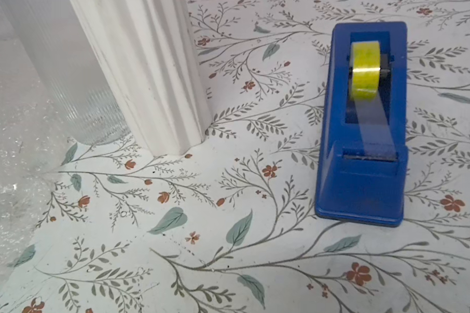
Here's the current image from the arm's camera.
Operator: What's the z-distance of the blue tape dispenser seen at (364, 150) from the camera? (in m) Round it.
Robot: 0.22 metres
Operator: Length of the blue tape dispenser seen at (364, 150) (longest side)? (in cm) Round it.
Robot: 16 centimetres
